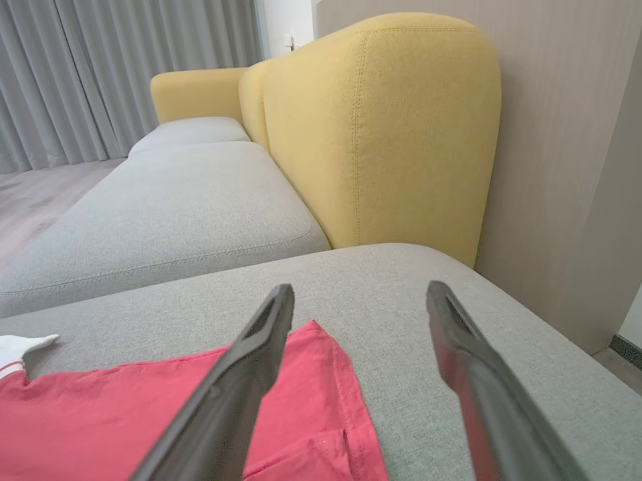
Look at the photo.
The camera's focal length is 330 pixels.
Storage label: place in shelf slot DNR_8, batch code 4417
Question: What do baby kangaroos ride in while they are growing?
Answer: Baby kangaroos ride in their mother's pouch.

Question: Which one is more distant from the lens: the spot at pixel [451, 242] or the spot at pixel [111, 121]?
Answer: spot at pixel [111, 121]

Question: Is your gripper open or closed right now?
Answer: It's open.

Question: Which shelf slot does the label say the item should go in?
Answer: The label says it should go in shelf slot DNR_8.

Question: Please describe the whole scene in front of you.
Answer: I'm looking along a sofa with grey seats and yellow upholstery, with a pinkish-red cloth lying on the nearest seat. A small part of something white shows at the left edge. Grey drapes hang in the background, and a plain beige panel stands on the right.

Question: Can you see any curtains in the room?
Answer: Yes, there are.

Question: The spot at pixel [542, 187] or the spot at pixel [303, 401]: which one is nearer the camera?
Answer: spot at pixel [303, 401]

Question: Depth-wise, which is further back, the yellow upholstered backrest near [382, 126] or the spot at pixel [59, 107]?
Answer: spot at pixel [59, 107]

